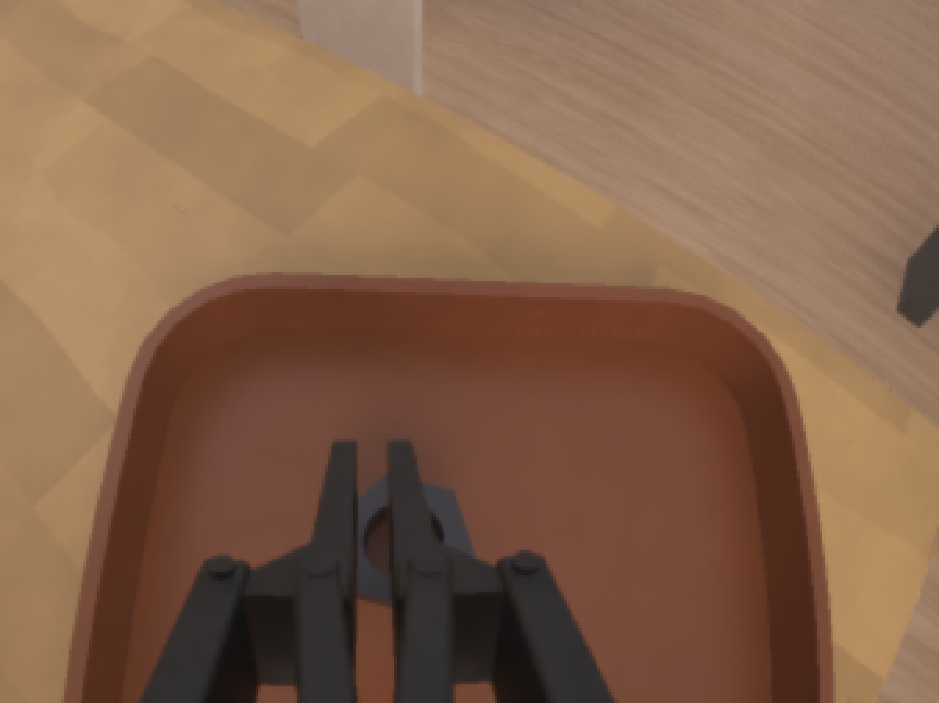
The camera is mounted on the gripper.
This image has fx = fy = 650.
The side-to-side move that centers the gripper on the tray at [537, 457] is 6 cm right.
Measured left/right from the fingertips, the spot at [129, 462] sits 8 cm left.
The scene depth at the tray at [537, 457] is 22 cm.
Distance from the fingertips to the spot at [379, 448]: 8 cm.
